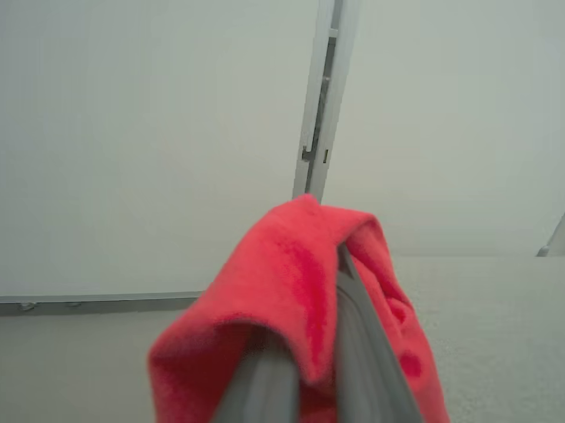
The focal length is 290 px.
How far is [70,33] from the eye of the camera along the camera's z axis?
0.522 meters

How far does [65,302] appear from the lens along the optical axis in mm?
806

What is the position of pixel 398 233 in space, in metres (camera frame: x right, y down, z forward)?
(0.349, 0.067, 0.847)

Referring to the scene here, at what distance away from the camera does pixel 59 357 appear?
665 millimetres

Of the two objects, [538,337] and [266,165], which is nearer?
[538,337]

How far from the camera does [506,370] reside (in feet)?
0.997

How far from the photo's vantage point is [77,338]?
28.19 inches

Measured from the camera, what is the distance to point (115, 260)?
2.360ft

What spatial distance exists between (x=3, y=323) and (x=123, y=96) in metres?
0.640

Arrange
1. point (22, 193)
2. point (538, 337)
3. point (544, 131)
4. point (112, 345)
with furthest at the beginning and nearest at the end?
1. point (544, 131)
2. point (112, 345)
3. point (22, 193)
4. point (538, 337)

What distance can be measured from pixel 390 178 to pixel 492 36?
1.392 feet

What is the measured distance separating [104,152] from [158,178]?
0.114 meters

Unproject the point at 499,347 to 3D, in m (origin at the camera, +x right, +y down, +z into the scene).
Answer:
(0.271, 0.171, 0.334)

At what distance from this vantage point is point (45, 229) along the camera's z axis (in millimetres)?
660

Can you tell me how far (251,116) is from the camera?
2.112ft

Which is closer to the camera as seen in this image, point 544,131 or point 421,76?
point 421,76

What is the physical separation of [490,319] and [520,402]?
0.422 feet

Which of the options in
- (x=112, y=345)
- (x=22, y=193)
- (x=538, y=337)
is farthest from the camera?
(x=112, y=345)

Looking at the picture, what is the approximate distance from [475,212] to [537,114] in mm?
333

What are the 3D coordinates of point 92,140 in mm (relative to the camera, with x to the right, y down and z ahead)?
(-383, -143, 605)

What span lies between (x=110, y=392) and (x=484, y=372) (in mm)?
683

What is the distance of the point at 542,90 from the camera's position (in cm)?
73.6
